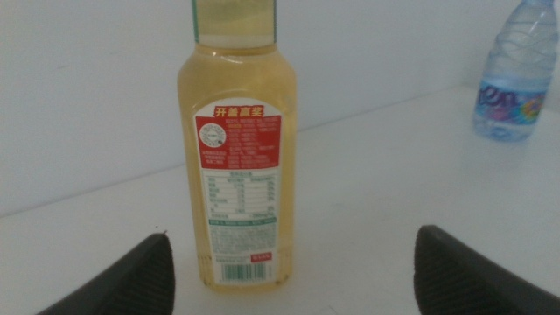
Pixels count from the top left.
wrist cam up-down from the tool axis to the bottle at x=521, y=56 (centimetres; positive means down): -2.5
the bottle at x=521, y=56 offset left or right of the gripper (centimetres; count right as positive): 23.4
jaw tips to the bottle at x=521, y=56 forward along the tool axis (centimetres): 30.0
